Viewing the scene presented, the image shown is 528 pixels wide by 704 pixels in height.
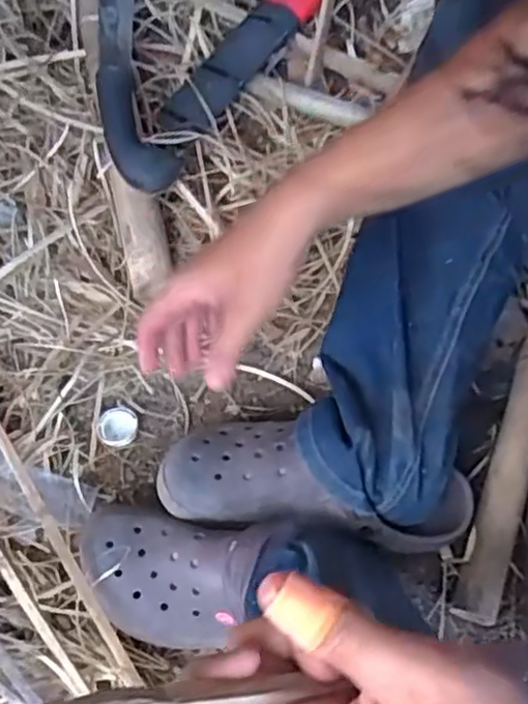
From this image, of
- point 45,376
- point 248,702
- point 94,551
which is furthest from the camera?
point 45,376

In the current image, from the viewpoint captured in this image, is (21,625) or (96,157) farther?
(96,157)

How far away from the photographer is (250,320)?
1.465ft

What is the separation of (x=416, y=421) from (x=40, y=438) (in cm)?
34.3

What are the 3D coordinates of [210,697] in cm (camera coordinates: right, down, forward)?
(-1.7, 11.2, 22.5)

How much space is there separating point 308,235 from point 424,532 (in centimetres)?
33.2

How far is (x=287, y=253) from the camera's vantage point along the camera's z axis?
0.443m

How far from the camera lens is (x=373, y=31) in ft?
3.156

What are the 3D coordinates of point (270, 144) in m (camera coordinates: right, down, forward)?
(0.004, -0.235, 0.859)

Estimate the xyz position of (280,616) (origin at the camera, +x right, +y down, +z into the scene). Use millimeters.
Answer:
(5, 83, 224)

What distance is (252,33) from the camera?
85.7cm

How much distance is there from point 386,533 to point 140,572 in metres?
0.218

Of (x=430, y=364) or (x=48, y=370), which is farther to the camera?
(x=48, y=370)

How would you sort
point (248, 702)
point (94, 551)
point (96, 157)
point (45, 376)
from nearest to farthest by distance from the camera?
point (248, 702) → point (94, 551) → point (45, 376) → point (96, 157)

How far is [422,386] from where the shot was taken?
0.605m

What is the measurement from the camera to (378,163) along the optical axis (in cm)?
43.7

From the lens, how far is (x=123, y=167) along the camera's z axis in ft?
2.366

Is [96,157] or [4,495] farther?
[96,157]

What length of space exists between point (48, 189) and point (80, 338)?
0.171 metres

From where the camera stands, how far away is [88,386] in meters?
0.691

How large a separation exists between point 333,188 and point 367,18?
616 mm

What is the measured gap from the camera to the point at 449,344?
59.3 centimetres

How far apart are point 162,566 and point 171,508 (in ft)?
0.167
